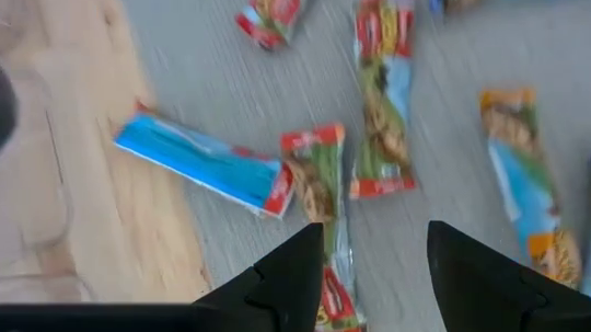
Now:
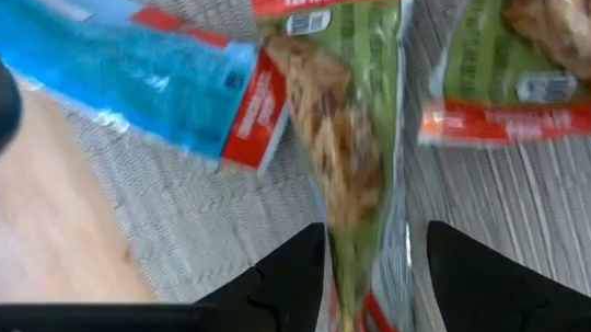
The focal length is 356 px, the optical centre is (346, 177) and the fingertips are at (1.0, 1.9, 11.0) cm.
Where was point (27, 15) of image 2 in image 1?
[187, 150]
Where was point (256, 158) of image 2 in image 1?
[278, 209]
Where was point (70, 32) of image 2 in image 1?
[204, 156]
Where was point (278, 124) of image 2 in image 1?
[289, 193]
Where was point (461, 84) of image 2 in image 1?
[362, 172]
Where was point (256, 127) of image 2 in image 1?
[279, 194]
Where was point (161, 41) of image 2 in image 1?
[242, 159]
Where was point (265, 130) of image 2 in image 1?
[283, 196]
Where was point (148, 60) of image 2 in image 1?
[236, 167]
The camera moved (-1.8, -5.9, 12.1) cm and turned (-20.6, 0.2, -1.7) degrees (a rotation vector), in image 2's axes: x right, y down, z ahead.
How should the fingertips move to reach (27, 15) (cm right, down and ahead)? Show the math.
Same point in image 1: (187, 150)
Lens distortion: small
With the camera's turn undone = (187, 150) rotated by (20.6, -0.2, 1.7) degrees = (172, 6)
Parallax in x = 172 - 27 = 145 px
Pixels from centre = 172 - 346 = -174 px
Depth = (focal length × move right - pixels from centre × move ahead) / parallax = (356 × (-1.8) - (-174) × 12.1) / 145 = (-640.8 - (-2105.4)) / 145 = 1464.6 / 145 = 10.1 cm
Right of the camera = (x - centre x) × depth / focal length = (27 - 346) × 10.1 / 356 = -9.1 cm
Down from the camera = (y - centre y) × depth / focal length = (15 - 177) × 10.1 / 356 = -4.6 cm
From the fingertips = (right, down, depth) - fingertips = (-9.1, -4.6, 10.1) - (1.0, 1.9, 11.0) = (-10.1, -6.5, -0.9) cm
Would closing now pinch that exact spot? no
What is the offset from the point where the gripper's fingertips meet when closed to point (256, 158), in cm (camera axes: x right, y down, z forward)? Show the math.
Same point in image 1: (278, 209)
Lens distortion: small
With the camera's turn undone = (278, 209) rotated by (20.6, -0.2, 1.7) degrees = (275, 76)
Parallax in y = 76 - 158 = -82 px
Pixels from centre = 76 - 177 = -101 px
Depth = (focal length × move down - pixels from centre × move ahead) / parallax = (356 × (-5.9) - (-101) × 12.1) / (-82) = (-2100.4 - (-1222.1)) / (-82) = -878.3 / (-82) = 10.7 cm
Right of the camera = (x - centre x) × depth / focal length = (256 - 346) × 10.7 / 356 = -2.7 cm
Down from the camera = (y - centre y) × depth / focal length = (158 - 177) × 10.7 / 356 = -0.6 cm
From the fingertips = (right, down, depth) - fingertips = (-2.7, -0.6, 10.7) - (1.0, 1.9, 11.0) = (-3.7, -2.5, -0.3) cm
Would closing now pinch that exact spot? no
